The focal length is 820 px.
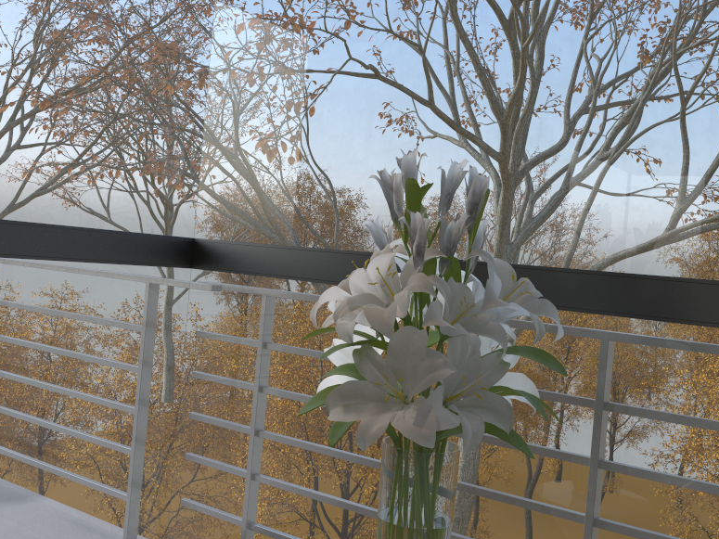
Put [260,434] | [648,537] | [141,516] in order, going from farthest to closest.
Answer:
[141,516]
[260,434]
[648,537]

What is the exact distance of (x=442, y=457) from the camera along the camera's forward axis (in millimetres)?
1425

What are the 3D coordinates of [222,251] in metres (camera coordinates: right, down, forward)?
(-0.41, -0.05, 2.45)

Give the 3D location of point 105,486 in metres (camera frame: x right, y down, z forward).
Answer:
(-2.10, 1.80, 6.91)

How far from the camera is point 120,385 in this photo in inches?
2179

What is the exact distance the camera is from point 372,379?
4.46 ft

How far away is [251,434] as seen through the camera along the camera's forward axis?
7050mm

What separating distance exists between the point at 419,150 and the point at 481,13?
0.78 m

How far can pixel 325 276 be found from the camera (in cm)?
222

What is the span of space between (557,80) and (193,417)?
4.64 metres

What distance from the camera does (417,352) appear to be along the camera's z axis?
1345mm

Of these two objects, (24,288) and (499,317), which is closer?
(499,317)

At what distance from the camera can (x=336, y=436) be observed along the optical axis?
1.38 meters

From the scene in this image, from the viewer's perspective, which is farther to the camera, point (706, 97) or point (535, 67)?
point (535, 67)

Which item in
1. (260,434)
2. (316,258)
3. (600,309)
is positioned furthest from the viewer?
(260,434)

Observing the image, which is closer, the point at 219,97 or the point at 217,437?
the point at 219,97

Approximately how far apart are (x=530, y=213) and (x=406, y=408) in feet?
49.1

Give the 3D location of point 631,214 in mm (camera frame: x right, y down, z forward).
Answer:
(1219, -245, 3651)

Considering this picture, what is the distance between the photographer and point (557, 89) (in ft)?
12.8

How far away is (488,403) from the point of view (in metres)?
1.38

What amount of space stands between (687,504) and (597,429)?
48346mm

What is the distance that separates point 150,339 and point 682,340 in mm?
4487

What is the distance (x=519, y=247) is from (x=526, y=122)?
2.43 meters
